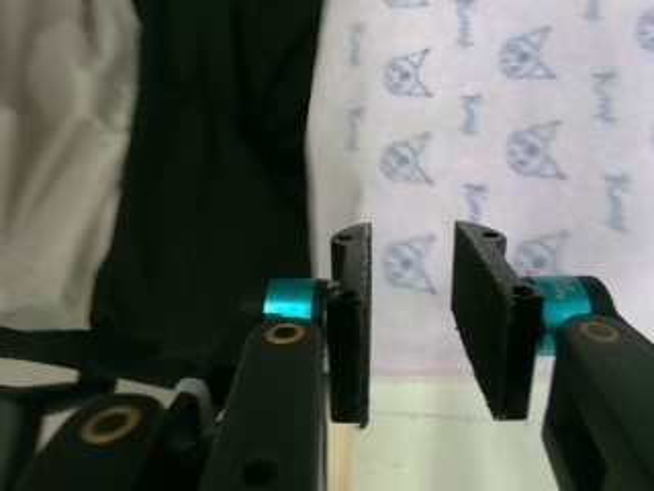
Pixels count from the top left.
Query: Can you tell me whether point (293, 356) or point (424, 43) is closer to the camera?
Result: point (293, 356)
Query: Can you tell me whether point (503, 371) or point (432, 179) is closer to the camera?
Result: point (503, 371)
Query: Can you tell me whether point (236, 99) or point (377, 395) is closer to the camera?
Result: point (377, 395)
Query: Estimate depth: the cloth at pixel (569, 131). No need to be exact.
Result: 21cm
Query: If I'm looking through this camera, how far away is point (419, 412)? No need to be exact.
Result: 19cm
